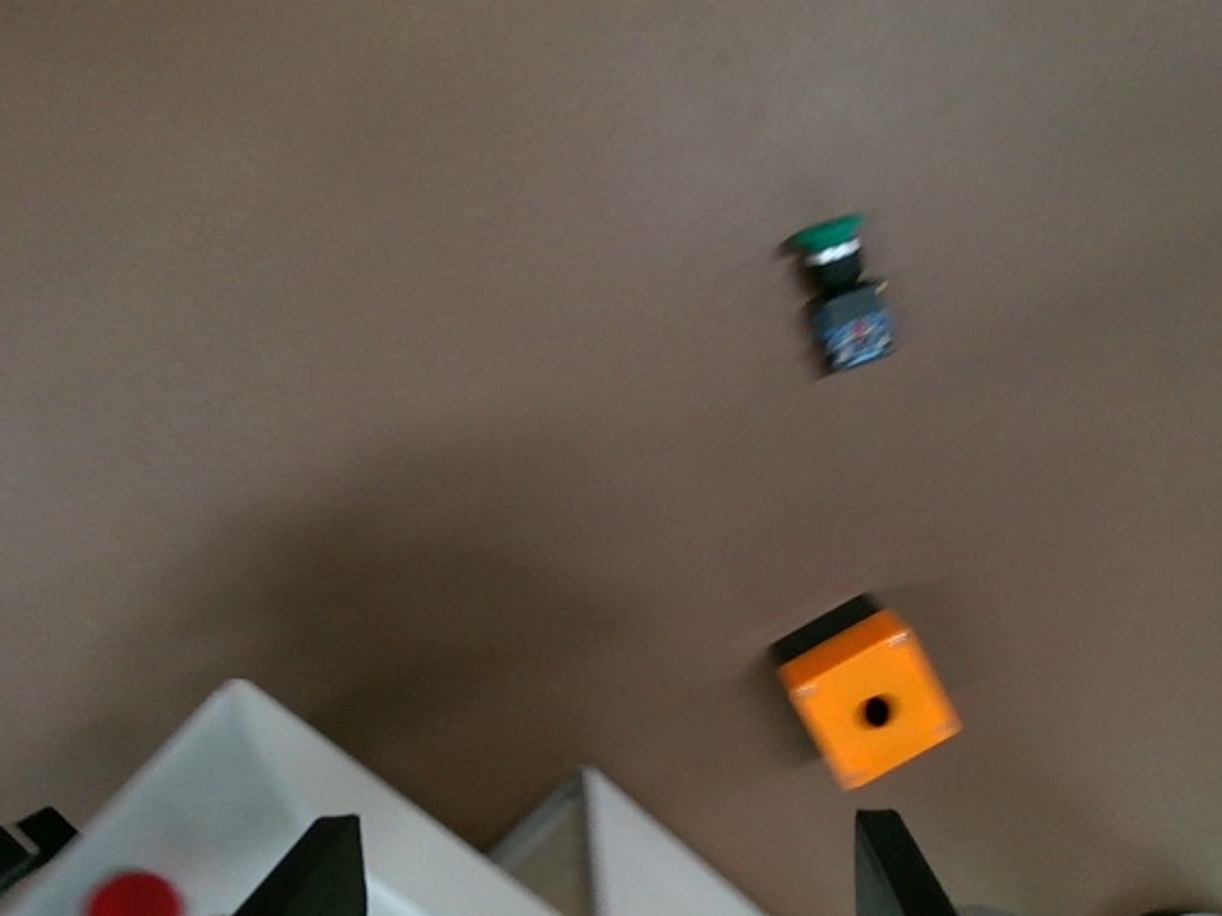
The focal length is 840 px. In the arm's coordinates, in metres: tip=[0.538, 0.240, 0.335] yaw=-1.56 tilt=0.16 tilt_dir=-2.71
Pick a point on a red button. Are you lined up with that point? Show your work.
Red button: at (132, 910)
Spot straight below the gripper: (601, 473)
Gap right in the picture ≈ -0.202 m
Gap up in the picture ≈ -0.144 m
Picture right, in the arm's axes = (cos(yaw), sin(yaw)) = (cos(-1.56), sin(-1.56)) = (0.011, -1.000)
Picture up, in the arm's axes = (-sin(yaw), cos(yaw)) = (1.000, 0.011)
Move = gap right × picture right + gap up × picture up = -0.202 × (0.011, -1.000) + (-0.144) × (1.000, 0.011) = (-0.146, 0.200) m
Goal = tip + move = (0.538, 0.240) + (-0.146, 0.200) = (0.392, 0.440) m
Length of the move = √((-0.146)² + 0.200²) = 0.248 m
Lined up (within 0.02 m)? 0.248 ≥ 0.02, so no
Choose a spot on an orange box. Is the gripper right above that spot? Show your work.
Orange box: at (869, 712)
Spot straight below the gripper: (601, 473)
Gap right in the picture ≈ 0.154 m
Gap up in the picture ≈ -0.139 m
Picture right, in the arm's axes = (cos(yaw), sin(yaw)) = (cos(-1.56), sin(-1.56)) = (0.011, -1.000)
Picture up, in the arm's axes = (-sin(yaw), cos(yaw)) = (1.000, 0.011)
Move = gap right × picture right + gap up × picture up = 0.154 × (0.011, -1.000) + (-0.139) × (1.000, 0.011) = (-0.137, -0.156) m
Goal = tip + move = (0.538, 0.240) + (-0.137, -0.156) = (0.401, 0.084) m
Length of the move = √((-0.137)² + (-0.156)²) = 0.208 m
Lined up (within 0.02 m)? 0.208 ≥ 0.02, so no
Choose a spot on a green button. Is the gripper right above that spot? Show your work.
Green button: at (837, 281)
Spot straight below the gripper: (601, 473)
Gap right in the picture ≈ 0.132 m
Gap up in the picture ≈ 0.107 m
Picture right, in the arm's axes = (cos(yaw), sin(yaw)) = (cos(-1.56), sin(-1.56)) = (0.011, -1.000)
Picture up, in the arm's axes = (-sin(yaw), cos(yaw)) = (1.000, 0.011)
Move = gap right × picture right + gap up × picture up = 0.132 × (0.011, -1.000) + 0.107 × (1.000, 0.011) = (0.108, -0.131) m
Goal = tip + move = (0.538, 0.240) + (0.108, -0.131) = (0.646, 0.109) m
Length of the move = √(0.108² + (-0.131)²) = 0.170 m
Lined up (within 0.02 m)? 0.170 ≥ 0.02, so no
